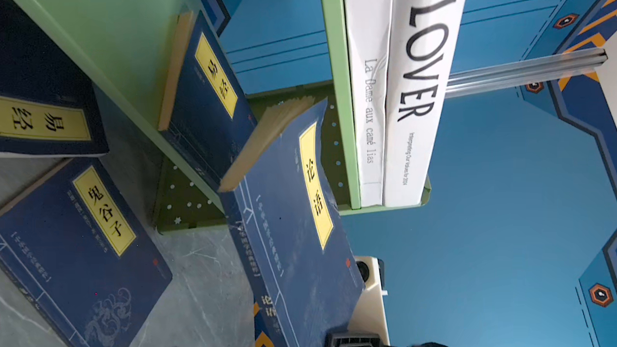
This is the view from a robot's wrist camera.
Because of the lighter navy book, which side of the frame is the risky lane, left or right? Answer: left
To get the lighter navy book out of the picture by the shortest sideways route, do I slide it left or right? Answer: left
